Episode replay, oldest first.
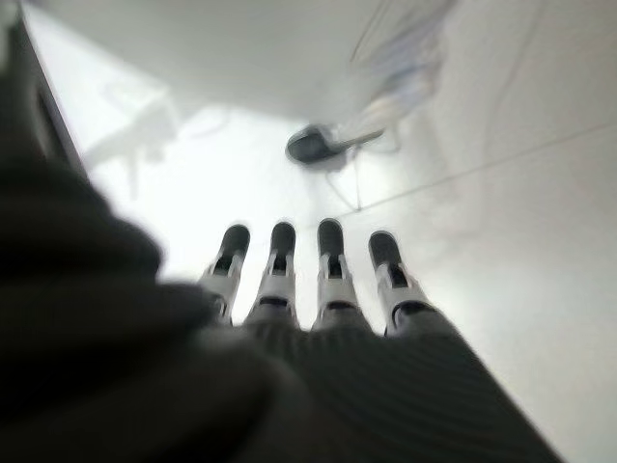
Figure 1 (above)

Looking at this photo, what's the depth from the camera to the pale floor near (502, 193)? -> 0.543 m.
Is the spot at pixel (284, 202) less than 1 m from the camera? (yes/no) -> Yes.
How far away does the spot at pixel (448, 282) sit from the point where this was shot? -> 0.576 m.
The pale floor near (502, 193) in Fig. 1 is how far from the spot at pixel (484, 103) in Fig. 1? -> 0.160 m.
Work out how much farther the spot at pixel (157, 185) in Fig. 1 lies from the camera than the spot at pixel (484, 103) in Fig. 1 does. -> 0.093 m.
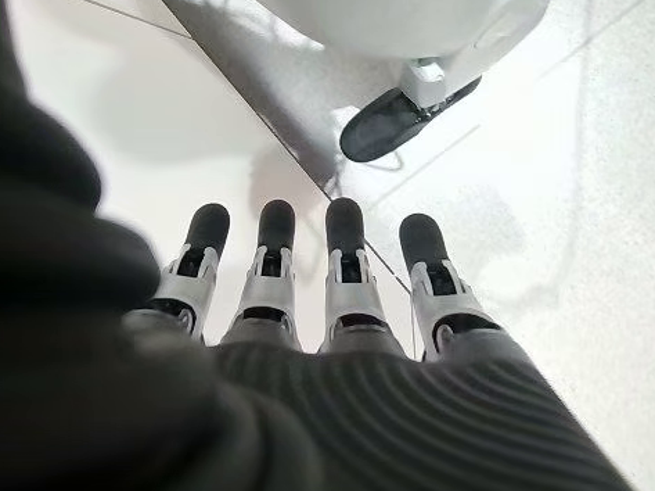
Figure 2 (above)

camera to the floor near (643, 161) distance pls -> 0.499 m.
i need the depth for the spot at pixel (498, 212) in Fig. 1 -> 0.549 m.
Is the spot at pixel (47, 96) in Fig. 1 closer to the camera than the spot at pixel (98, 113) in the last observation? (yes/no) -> No.
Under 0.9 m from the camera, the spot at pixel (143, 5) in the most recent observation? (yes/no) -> Yes.
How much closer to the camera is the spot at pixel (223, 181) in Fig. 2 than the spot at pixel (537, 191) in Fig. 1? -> 0.216 m.
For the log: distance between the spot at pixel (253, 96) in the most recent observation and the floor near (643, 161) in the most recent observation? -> 0.462 m.
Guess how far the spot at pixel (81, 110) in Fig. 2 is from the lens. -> 0.216 m.
